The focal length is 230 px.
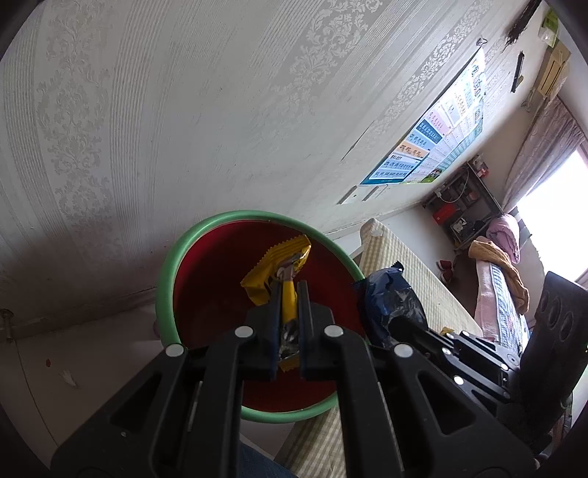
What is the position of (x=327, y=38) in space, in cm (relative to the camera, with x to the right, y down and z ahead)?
(4.0, -22.4, 19.2)

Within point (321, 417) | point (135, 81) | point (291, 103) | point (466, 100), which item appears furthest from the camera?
point (466, 100)

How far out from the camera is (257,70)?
198mm

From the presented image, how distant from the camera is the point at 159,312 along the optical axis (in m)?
0.15

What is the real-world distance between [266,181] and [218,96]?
20.8 centimetres

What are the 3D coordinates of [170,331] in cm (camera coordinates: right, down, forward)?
(-9.4, 7.8, 14.3)

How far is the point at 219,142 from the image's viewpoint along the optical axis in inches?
10.40

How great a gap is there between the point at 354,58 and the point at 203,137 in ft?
0.74

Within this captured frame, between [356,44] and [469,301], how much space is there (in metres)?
1.46

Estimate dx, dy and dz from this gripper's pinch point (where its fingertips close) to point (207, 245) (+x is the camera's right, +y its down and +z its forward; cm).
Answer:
(-10.1, -1.6, 12.7)

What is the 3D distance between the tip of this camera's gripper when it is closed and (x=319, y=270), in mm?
197

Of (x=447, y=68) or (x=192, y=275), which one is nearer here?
(x=192, y=275)

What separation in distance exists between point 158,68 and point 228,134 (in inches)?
5.22

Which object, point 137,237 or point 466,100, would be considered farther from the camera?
point 466,100

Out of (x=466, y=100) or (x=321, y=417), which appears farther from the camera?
(x=466, y=100)

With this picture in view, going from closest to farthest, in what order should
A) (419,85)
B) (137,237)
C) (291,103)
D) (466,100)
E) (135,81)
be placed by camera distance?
1. (135,81)
2. (291,103)
3. (137,237)
4. (419,85)
5. (466,100)

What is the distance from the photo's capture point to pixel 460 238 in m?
2.04

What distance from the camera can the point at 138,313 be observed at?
498mm

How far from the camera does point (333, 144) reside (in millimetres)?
407

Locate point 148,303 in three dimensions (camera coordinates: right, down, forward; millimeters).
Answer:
(-410, 206, 524)

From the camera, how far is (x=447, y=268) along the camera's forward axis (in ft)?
5.02

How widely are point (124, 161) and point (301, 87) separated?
0.767 feet

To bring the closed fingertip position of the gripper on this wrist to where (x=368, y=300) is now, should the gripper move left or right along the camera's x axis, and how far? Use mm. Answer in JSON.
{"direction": "right", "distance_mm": 53}

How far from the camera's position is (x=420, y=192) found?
1523mm

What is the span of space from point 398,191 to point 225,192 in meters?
0.98

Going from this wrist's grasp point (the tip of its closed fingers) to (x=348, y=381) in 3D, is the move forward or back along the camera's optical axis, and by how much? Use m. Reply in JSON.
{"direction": "back", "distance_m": 0.077}

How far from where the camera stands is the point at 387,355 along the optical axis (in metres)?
0.07
